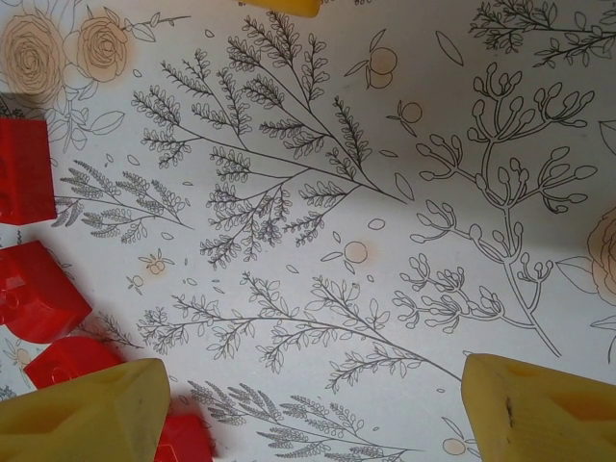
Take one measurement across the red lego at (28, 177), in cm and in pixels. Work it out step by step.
Actual size: about 4.8 cm
Opposite edges: (28, 119), (28, 223)
Apparent size = 223 - 119 = 104 px
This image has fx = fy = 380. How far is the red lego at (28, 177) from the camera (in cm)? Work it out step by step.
Distance from the camera = focal length * actual size / apparent size = 380 * 4.8 / 104 = 17.5 cm
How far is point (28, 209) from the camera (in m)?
0.174
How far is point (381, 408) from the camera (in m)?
0.158
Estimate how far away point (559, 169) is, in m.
0.121
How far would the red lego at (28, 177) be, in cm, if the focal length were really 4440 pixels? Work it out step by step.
Distance from the camera = focal length * actual size / apparent size = 4440 * 4.8 / 104 = 204.9 cm
